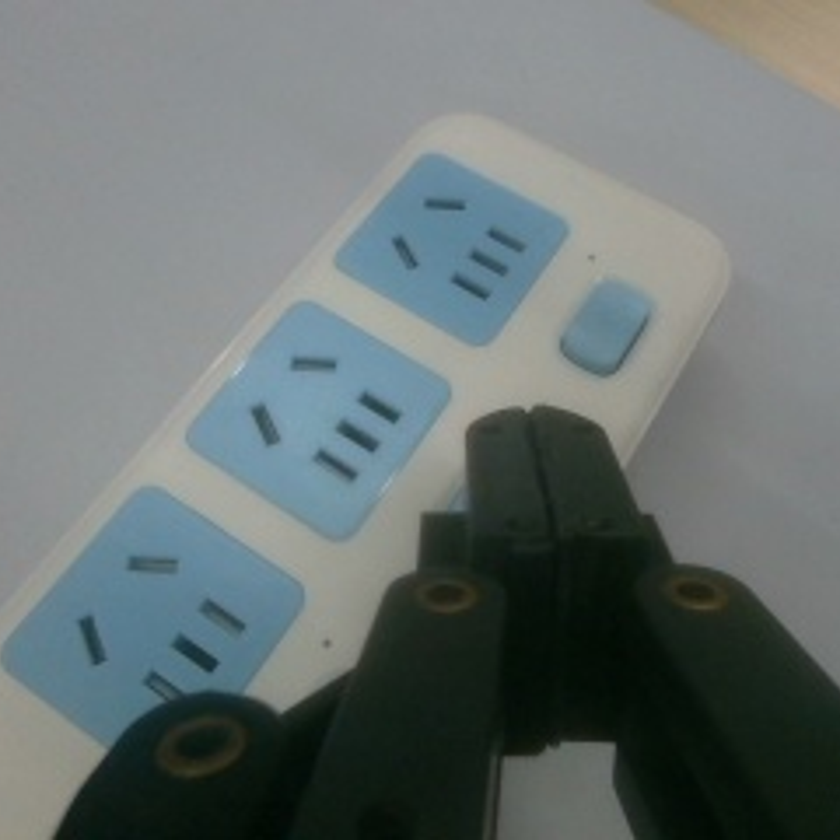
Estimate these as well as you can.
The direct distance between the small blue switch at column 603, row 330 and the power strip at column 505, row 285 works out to 2.1 centimetres.
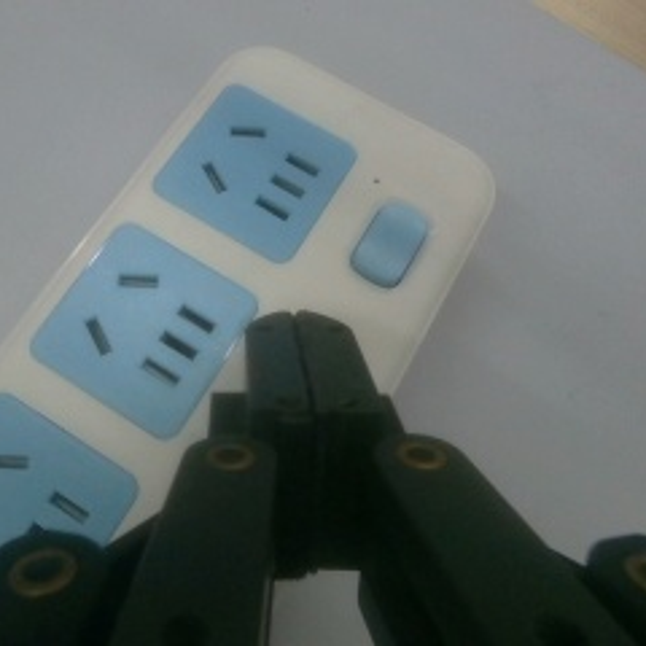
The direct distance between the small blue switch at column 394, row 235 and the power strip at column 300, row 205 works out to 2.1 centimetres.
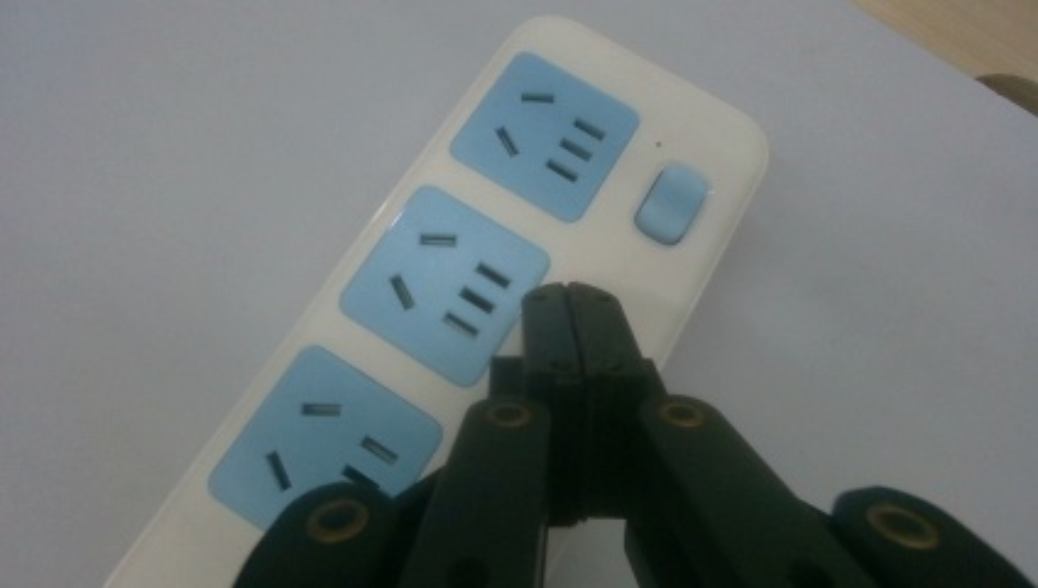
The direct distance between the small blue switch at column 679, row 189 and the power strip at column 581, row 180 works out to 2.3 centimetres.
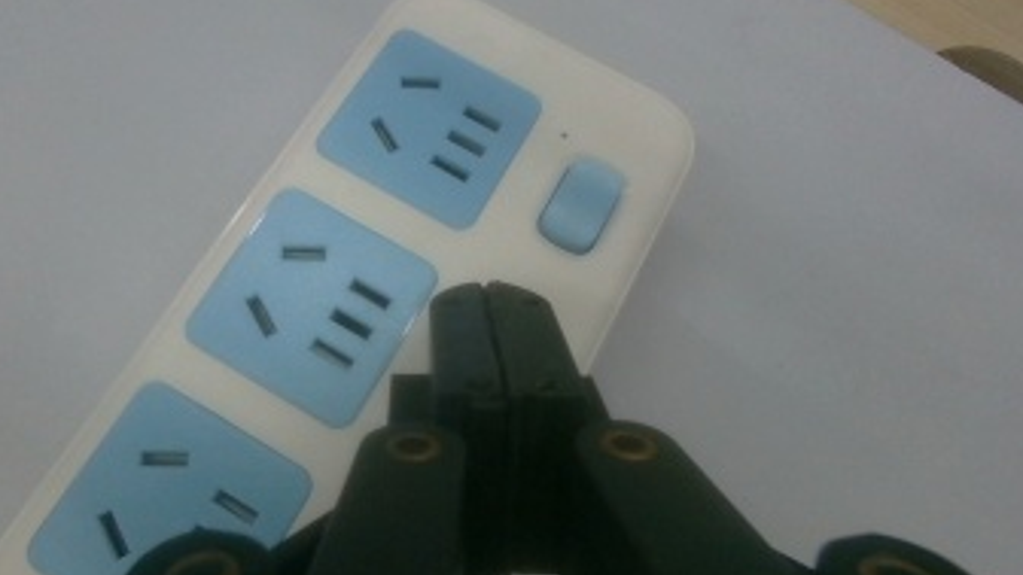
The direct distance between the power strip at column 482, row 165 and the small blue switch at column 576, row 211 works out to 2.0 centimetres.
